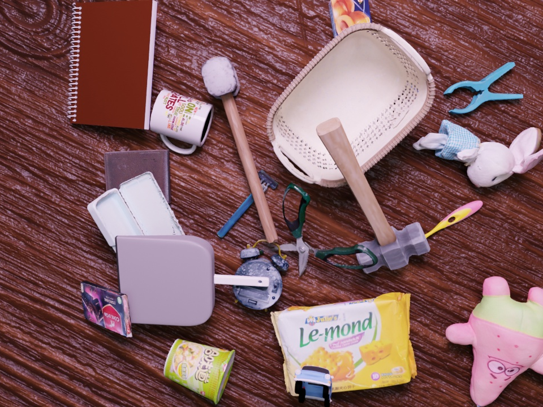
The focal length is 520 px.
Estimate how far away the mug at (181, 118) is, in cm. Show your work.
Edges: (151, 113), (209, 132)
Physical size ≈ 10.7 cm
Size in the image = sqrt((209 - 151)^2 + (132 - 113)^2) = 61 px
Distance from the camera = focal length * physical size / size in the image = 520 * 10.7 / 61 = 91.2 cm
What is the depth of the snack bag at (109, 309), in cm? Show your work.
Edges: (81, 281), (131, 337)
Physical size ≈ 13.3 cm
Size in the image = sqrt((131 - 81)^2 + (337 - 281)^2) = 75 px
Distance from the camera = focal length * physical size / size in the image = 520 * 13.3 / 75 = 92.2 cm
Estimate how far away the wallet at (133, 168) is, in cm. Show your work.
Edges: (105, 176), (169, 176)
Physical size ≈ 11.7 cm
Size in the image = 169 - 105 = 64 px
Distance from the camera = focal length * physical size / size in the image = 520 * 11.7 / 64 = 95.1 cm
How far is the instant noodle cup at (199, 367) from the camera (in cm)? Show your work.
Edges: (166, 359), (228, 378)
Physical size ≈ 11.9 cm
Size in the image = sqrt((228 - 166)^2 + (378 - 359)^2) = 65 px
Distance from the camera = focal length * physical size / size in the image = 520 * 11.9 / 65 = 95.2 cm
